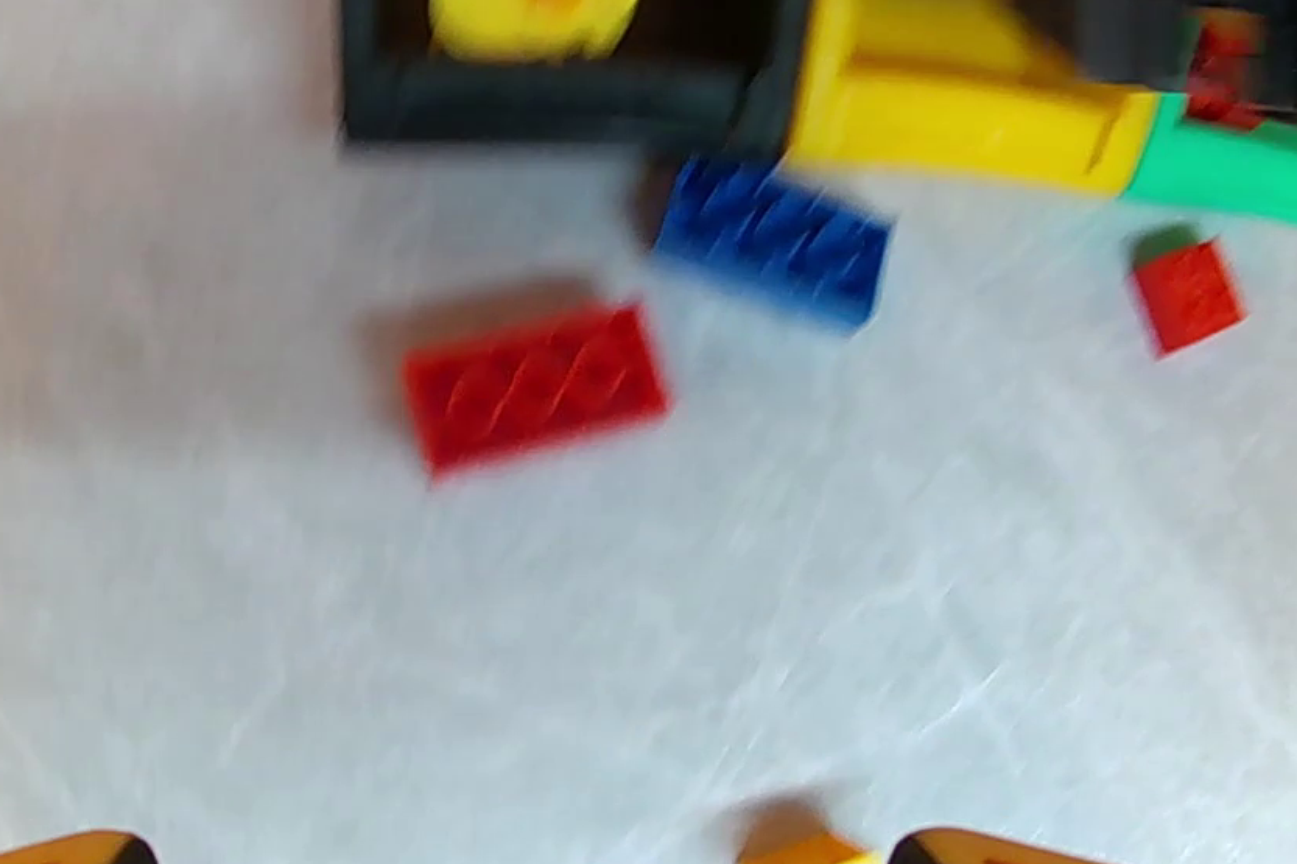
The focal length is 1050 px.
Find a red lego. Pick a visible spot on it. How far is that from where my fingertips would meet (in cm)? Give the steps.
Where the fingertips would meet: at (440, 838), depth ≈ 9.2 cm
Red lego: at (497, 396), depth ≈ 26.5 cm
Forward = object depth − fingertip depth = 26.5 − 9.2 = 17.3 cm
Right of the fingertips ≈ 0.6 cm
Down from the fingertips ≈ -3.6 cm
Total distance = √(forward² + right² + down²) = √(17.3² + 0.6² + (-3.6)²) = 17.7 cm
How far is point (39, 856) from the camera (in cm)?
7.9
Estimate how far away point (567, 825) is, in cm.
26.1
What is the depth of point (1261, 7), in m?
0.139
